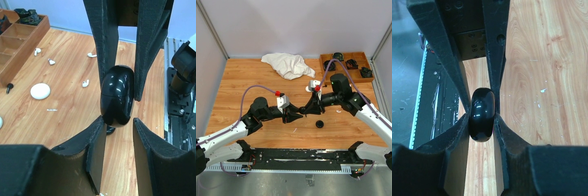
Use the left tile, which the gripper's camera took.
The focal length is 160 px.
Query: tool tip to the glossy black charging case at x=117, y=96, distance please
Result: 5 centimetres
